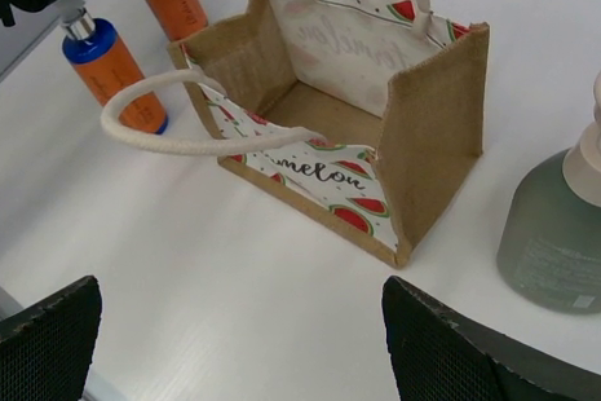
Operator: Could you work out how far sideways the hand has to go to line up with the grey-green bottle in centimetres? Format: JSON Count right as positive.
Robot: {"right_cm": 18.9}
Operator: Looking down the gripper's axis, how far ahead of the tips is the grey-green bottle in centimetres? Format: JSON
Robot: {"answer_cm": 9.3}
